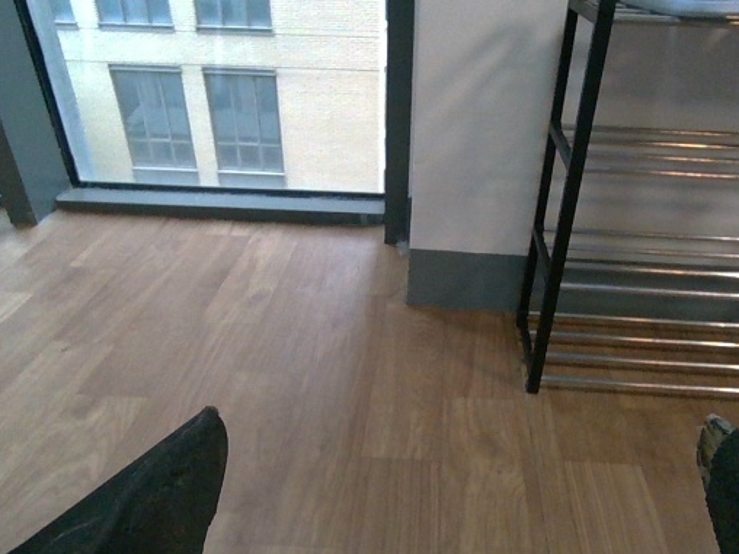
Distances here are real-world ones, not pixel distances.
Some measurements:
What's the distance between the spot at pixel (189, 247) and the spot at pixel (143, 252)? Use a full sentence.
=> A string stretched from the spot at pixel (189, 247) to the spot at pixel (143, 252) would measure 0.1 m.
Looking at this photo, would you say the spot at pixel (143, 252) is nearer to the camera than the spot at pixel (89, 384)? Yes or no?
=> No
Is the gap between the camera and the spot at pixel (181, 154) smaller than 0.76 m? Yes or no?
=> No
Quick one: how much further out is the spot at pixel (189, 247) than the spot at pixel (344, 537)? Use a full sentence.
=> Relative to the spot at pixel (344, 537), the spot at pixel (189, 247) is further back by 0.7 m.
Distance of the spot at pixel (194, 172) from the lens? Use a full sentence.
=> Measured from the camera, the spot at pixel (194, 172) is 1.6 m away.
